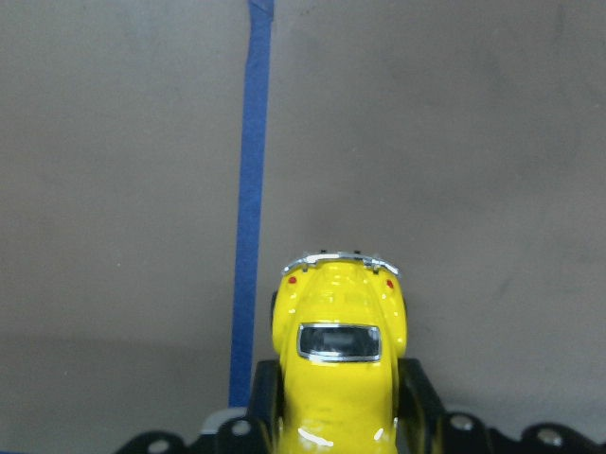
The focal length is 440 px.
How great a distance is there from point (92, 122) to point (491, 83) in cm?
17.0

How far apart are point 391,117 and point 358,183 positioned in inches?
1.20

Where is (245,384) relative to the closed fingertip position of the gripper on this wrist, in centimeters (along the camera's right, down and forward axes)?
(-4.1, 1.6, 4.7)

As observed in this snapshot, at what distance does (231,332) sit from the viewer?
203 millimetres

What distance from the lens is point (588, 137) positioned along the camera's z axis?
182 millimetres

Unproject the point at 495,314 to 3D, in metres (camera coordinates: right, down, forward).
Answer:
(0.084, 0.041, 0.196)

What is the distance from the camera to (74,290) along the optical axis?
0.202 meters

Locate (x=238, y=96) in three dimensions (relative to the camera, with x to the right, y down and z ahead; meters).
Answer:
(-0.030, -0.054, 0.185)

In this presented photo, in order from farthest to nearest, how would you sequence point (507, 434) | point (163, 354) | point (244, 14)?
point (163, 354) > point (244, 14) > point (507, 434)

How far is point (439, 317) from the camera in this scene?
19.8 centimetres

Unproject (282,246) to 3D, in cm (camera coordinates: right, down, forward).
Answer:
(-1.2, 1.0, 19.5)

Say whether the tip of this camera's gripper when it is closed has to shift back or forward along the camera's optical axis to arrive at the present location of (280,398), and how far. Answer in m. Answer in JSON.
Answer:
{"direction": "back", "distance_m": 0.025}

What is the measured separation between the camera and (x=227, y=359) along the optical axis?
205mm

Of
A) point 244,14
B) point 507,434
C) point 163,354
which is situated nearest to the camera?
point 507,434

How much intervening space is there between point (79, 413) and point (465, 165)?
216mm

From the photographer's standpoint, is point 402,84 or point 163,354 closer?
point 402,84

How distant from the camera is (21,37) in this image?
7.25 inches

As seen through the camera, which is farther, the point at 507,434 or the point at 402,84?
the point at 402,84

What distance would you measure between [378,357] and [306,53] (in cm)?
12.3

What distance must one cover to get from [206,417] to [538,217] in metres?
0.178

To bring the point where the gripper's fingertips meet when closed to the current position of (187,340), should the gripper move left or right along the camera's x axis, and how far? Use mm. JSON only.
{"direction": "left", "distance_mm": 67}

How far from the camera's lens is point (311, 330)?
0.451ft

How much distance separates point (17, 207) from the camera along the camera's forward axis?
0.197m

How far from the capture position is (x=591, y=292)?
0.633 ft

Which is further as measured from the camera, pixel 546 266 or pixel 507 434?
pixel 546 266

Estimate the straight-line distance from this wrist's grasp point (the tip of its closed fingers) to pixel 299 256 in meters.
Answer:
0.060
